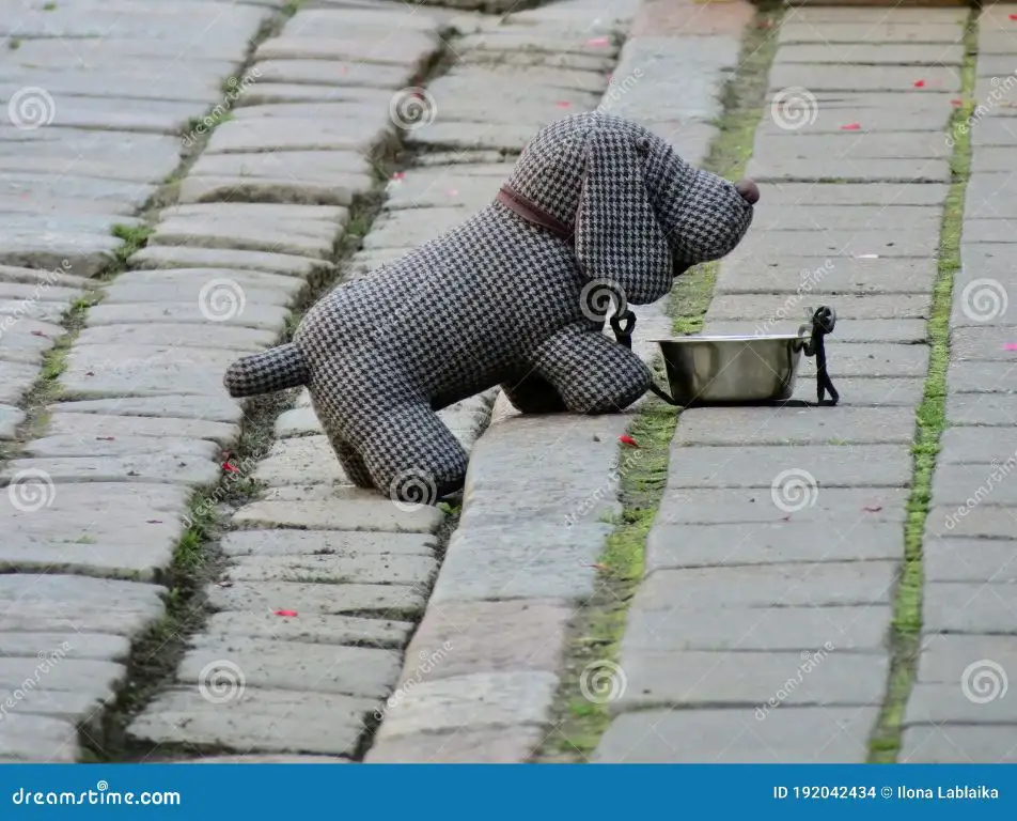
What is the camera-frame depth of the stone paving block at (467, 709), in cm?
604.7
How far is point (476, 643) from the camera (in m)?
6.42
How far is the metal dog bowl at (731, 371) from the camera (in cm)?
800.8
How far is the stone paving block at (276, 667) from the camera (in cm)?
646.9
